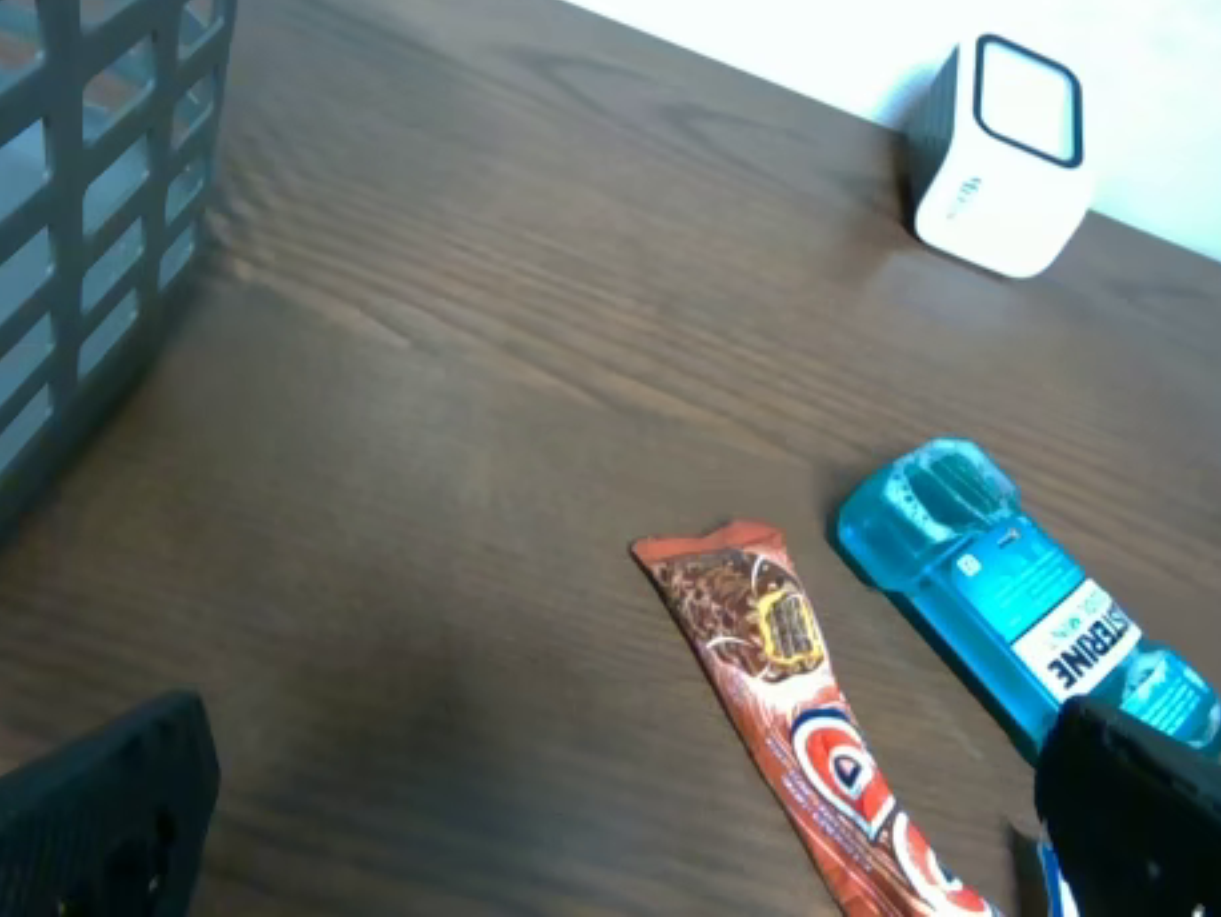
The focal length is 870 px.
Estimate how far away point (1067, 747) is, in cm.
9.1
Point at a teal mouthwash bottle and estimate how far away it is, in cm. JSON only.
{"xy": [998, 595], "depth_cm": 28.4}
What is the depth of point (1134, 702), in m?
0.27
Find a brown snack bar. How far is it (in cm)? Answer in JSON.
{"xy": [726, 579], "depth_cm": 26.7}
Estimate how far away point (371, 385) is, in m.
0.29
